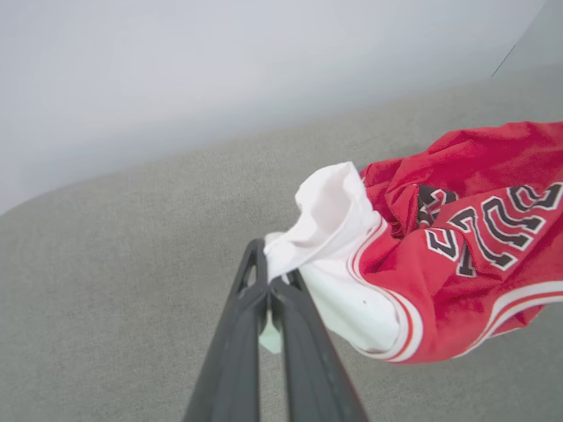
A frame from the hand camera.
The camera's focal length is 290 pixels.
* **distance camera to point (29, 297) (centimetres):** 32
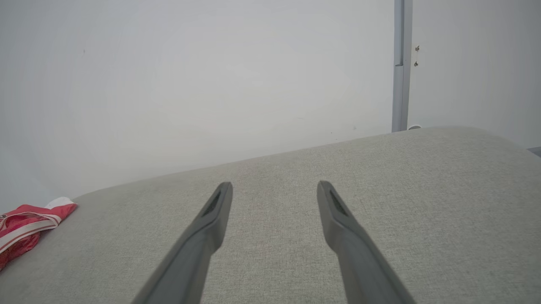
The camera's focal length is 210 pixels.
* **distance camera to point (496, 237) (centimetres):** 20
